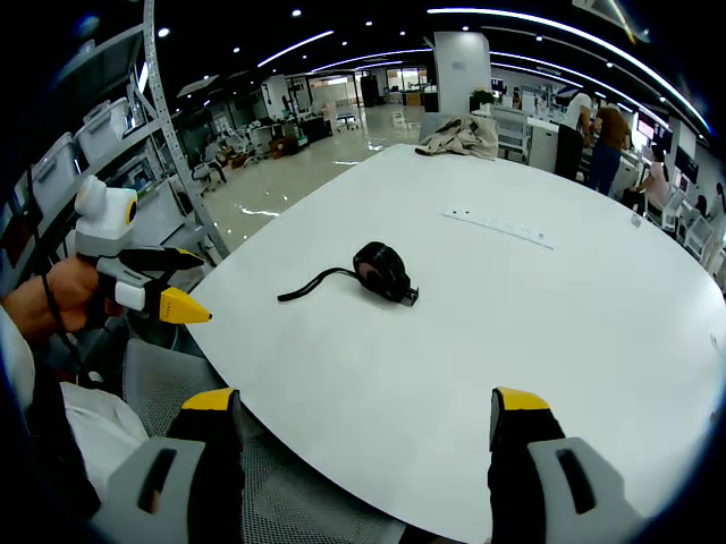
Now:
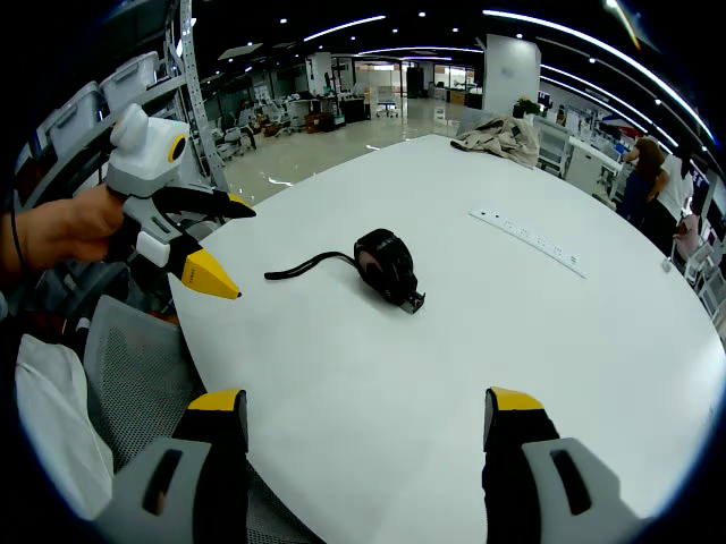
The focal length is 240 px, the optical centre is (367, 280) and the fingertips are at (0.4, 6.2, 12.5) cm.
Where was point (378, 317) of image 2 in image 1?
[382, 316]
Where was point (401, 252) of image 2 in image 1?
[393, 258]
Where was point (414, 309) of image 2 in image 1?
[412, 302]
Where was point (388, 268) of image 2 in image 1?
[386, 272]
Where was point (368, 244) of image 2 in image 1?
[365, 256]
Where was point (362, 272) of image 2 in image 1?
[363, 280]
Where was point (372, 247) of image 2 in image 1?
[369, 258]
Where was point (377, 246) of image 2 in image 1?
[373, 256]
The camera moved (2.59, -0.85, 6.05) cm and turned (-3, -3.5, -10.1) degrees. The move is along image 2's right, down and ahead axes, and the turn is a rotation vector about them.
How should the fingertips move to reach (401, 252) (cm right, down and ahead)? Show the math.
Match in image 1: (393, 258)
Lens distortion: small
Without the rotation = (393, 258) rotated by (3, 3.5, 10.1) degrees = (413, 251)
Parallax in x = 413 − 401 = 12 px
Pixels from centre = 413 − 367 = 46 px
Depth = (focal length × move right − pixels from centre × move ahead) ÷ parallax = (240 × 2.59 − 46 × 6.05) ÷ 12 = (621.6 − 278.3) ÷ 12 = 343.3 ÷ 12 = 28.6 cm
Right of the camera = (x − centre x) × depth ÷ focal length = (401 − 367) × 28.6 ÷ 240 = 4.1 cm
Down from the camera = (y − centre y) × depth ÷ focal length = (252 − 280) × 28.6 ÷ 240 = -3.3 cm
From the fingertips = (right, down, depth) − fingertips = (4.1, -3.3, 28.6) − (0.4, 6.2, 12.5) = (3.7, -9.5, 16.1) cm
Is that point where the fingertips would close? no
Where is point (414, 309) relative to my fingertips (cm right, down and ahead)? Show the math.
Match in image 1: (412, 302)
Lens distortion: too large to triangulate
Estimated depth ≈ 31.6 cm
Right of the camera = (x − centre x) × depth ÷ focal length = (414 − 367) × 31.6 ÷ 240 = 6.2 cm
Down from the camera = (y − centre y) × depth ÷ focal length = (309 − 280) × 31.6 ÷ 240 = 3.8 cm
From the fingertips = (right, down, depth) − fingertips = (6.2, 3.8, 31.6) − (0.4, 6.2, 12.5) = (5.8, -2.4, 19.1) cm
Is that point where the fingertips would close? no
